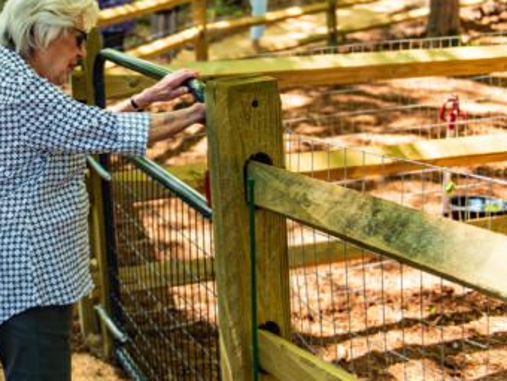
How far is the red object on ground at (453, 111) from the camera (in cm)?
493.6
